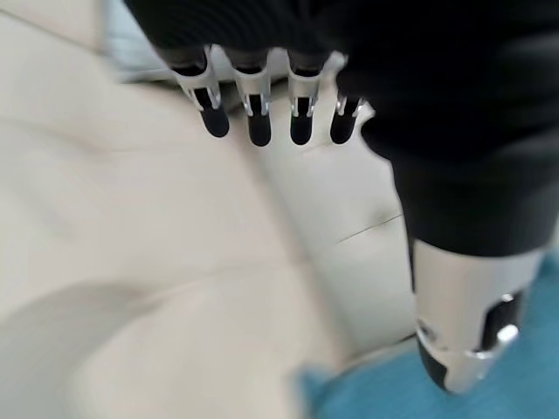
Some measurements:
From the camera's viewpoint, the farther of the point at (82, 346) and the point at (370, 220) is the point at (370, 220).
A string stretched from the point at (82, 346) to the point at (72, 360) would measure 0.4 inches.
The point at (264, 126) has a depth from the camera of 7.6 inches.
